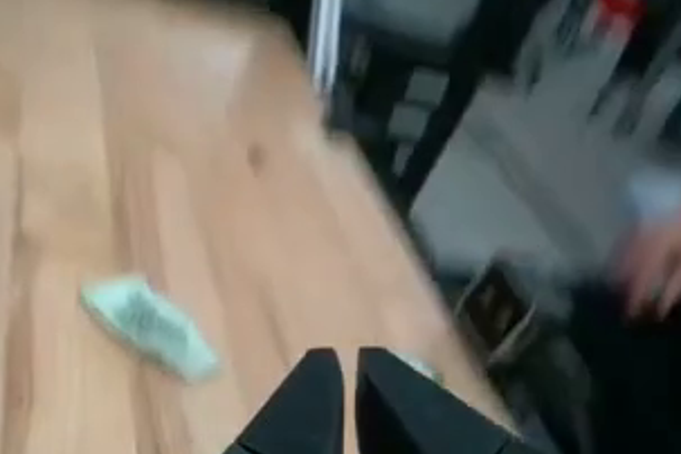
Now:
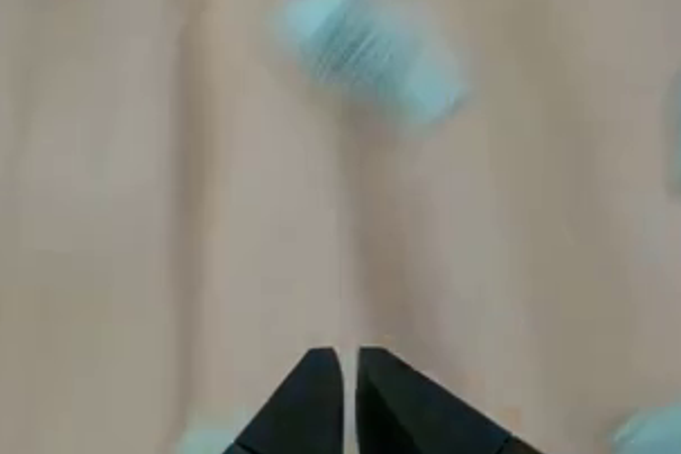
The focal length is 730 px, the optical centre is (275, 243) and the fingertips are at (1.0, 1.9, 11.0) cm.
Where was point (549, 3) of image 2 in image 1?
[280, 307]
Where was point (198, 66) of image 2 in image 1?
[28, 323]
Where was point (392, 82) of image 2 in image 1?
[173, 345]
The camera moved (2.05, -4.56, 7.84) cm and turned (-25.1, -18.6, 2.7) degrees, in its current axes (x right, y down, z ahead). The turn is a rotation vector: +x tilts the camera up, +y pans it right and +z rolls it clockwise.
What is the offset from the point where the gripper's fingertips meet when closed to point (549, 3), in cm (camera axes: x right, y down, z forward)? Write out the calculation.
Same point in image 1: (280, 307)
Lens distortion: small
Without the rotation = (280, 307) rotated by (25.1, 18.6, -2.7) degrees = (534, -40)
Shift in y = -40 - 3 = -43 px
Pixels from centre = -40 - 243 = -283 px
Depth = (focal length * move down - pixels from centre * move ahead) / shift = (730 * (-4.56) - (-283) * 7.84) / (-43) = (-3328.8 - (-2218.72)) / (-43) = -1110.08 / (-43) = 25.8 cm
Right of the camera = (x - centre x) * depth / focal length = (549 - 275) * 25.8 / 730 = 9.7 cm
Down from the camera = (y - centre y) * depth / focal length = (3 - 243) * 25.8 / 730 = -8.5 cm
Offset = (right, down, depth) - fingertips = (9.7, -8.5, 25.8) - (1.0, 1.9, 11.0) = (8.7, -10.4, 14.8) cm
Between the fingers? no
